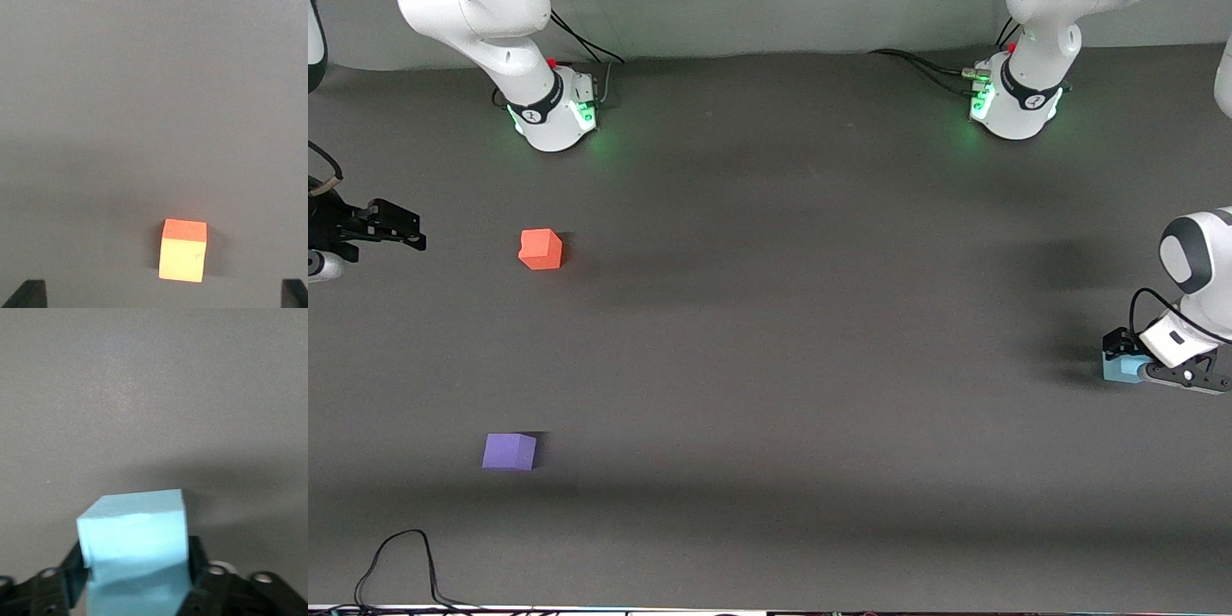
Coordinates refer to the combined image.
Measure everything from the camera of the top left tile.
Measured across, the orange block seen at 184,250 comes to 60 millimeters.
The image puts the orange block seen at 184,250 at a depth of 539 millimeters.
